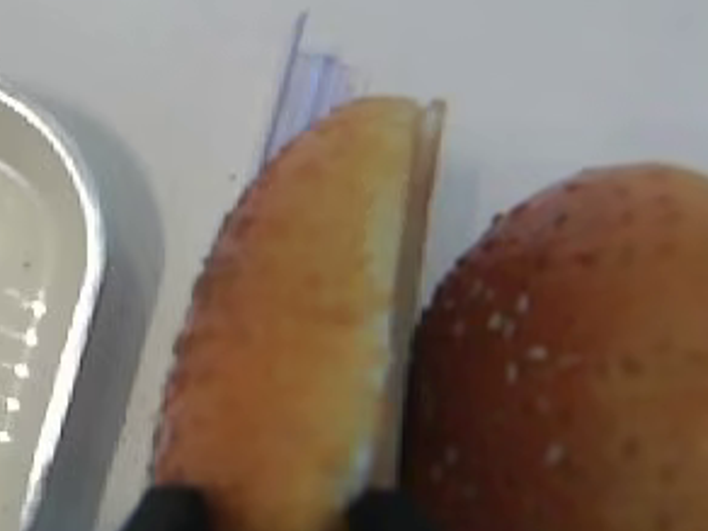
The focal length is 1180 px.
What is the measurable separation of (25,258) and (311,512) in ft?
0.371

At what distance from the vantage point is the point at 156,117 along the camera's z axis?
212 mm

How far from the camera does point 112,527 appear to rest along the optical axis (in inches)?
8.20

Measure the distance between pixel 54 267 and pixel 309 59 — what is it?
59 mm

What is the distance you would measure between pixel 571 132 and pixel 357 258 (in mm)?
108

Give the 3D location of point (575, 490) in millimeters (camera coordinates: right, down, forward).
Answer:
(23, 24, 125)

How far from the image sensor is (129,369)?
20.9 cm

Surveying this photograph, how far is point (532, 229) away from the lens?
149 millimetres

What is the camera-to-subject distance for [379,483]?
116 mm

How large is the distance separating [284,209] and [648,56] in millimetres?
113

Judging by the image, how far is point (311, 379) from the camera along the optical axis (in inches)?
4.50

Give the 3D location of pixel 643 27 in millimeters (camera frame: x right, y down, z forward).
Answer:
(52, -42, 220)

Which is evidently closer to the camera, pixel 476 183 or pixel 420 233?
pixel 420 233

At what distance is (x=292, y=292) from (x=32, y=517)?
91 mm

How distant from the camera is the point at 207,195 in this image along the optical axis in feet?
0.697

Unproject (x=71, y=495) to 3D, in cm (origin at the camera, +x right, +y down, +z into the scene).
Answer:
(-5.0, 4.1, 20.5)

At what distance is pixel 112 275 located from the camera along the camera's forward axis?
0.687ft

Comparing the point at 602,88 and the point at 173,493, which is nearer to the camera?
the point at 173,493

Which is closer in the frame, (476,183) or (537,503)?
(537,503)

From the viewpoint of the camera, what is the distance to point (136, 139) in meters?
0.212

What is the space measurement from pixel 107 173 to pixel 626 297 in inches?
4.35
